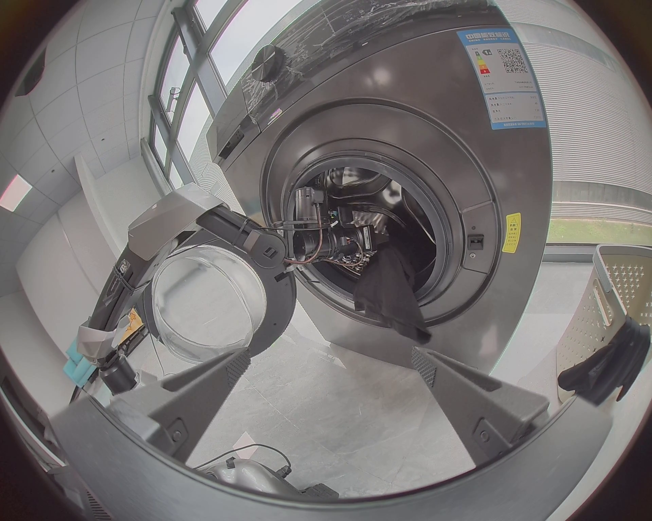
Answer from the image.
**Question:** Give the depth of point (457, 317) relative to the camera.
**Answer:** Somewhere near 26.8 centimetres.

**Question:** Order point (448, 215) and point (260, 281) by distance to the camera: which is closest?
**Answer:** It looks like point (448, 215) is nearer.

**Question:** Which sits closer to the camera, point (248, 138) or point (254, 401), in this frame?
**Answer:** Pretty sure it's point (248, 138).

**Question:** Report the depth value at point (433, 299).
**Answer:** That's 28.4 centimetres.

